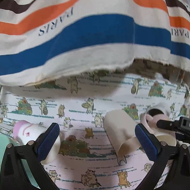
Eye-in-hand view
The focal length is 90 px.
What's the z-distance of the spot at pixel (36, 106) from the camera?
[1] 12.7 centimeters
[2] 26.5 centimeters
[3] 6.1 centimeters
-> 2
Okay, the pink mug seen at (153, 118) versus the beige cup seen at (120, 133): which one's closer to the camera?
[1] the pink mug
[2] the beige cup
-> 2
Is the spot at pixel (30, 85) less than 8.6 centimeters out from the lens?
[1] Yes
[2] No
-> 2
Quick one: the spot at pixel (31, 94) or the spot at pixel (99, 27), which is farther out from the camera?
[1] the spot at pixel (31, 94)
[2] the spot at pixel (99, 27)
-> 1
From this vantage point, how far off is the cat-print cloth seen at (82, 167)?
[1] 58.0 centimeters
[2] 119.3 centimeters
[3] 28.2 centimeters
[4] 13.7 centimeters
-> 4
Range to the spot at pixel (119, 30)?
[1] 12.7 centimeters
[2] 6.0 centimeters
-> 1
Estimate the distance that separates the pink mug seen at (153, 118) and the cat-print cloth seen at (82, 167).
[1] 20.5 centimeters
[2] 14.1 centimeters
-> 1
